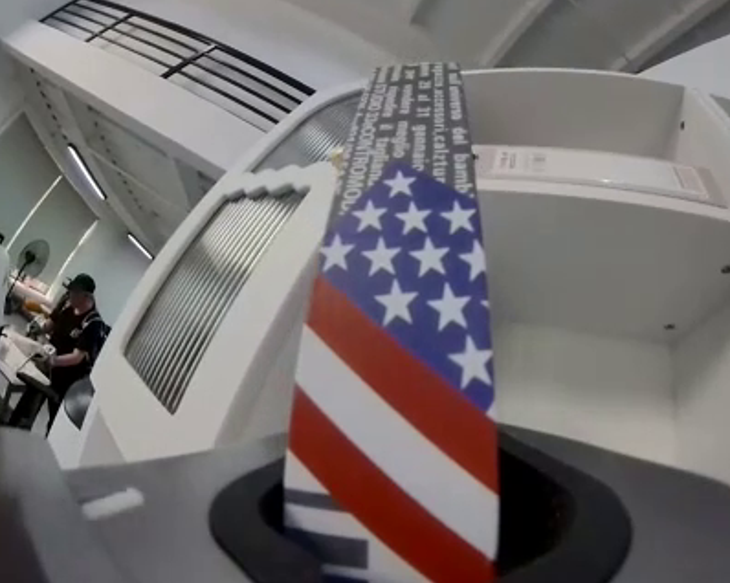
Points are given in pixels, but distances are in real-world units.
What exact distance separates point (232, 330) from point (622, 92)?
1.924 ft

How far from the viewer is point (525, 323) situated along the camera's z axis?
0.354 meters

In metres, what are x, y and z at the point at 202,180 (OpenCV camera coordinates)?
(-1.644, -1.077, 2.559)

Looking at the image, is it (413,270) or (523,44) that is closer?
(413,270)

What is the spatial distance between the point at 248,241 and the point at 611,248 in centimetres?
35.5

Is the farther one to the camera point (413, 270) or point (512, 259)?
point (512, 259)

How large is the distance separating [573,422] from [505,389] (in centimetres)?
9.8

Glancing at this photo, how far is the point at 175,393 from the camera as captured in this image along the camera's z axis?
219mm

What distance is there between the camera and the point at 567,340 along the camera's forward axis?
12.43 inches

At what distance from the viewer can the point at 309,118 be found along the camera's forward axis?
1.505 feet

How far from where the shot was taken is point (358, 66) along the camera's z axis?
8.214ft

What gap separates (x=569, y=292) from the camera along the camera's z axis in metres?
0.256

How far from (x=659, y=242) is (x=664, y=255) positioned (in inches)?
0.75

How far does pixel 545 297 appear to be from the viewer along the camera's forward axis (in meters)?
0.285

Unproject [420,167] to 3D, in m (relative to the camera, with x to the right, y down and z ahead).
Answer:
(0.018, -0.043, 0.089)

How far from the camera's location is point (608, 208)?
0.157 meters

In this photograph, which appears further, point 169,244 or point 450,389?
point 169,244

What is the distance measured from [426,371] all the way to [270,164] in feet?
1.363

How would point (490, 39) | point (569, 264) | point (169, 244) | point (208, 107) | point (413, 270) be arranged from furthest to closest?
point (490, 39) > point (208, 107) > point (169, 244) > point (569, 264) > point (413, 270)

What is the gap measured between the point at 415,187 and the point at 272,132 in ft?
1.579

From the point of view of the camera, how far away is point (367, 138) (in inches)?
3.92

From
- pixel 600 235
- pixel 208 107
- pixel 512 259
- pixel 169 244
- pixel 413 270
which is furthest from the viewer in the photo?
pixel 208 107

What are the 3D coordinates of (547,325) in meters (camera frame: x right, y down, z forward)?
(0.253, 0.049, 0.332)
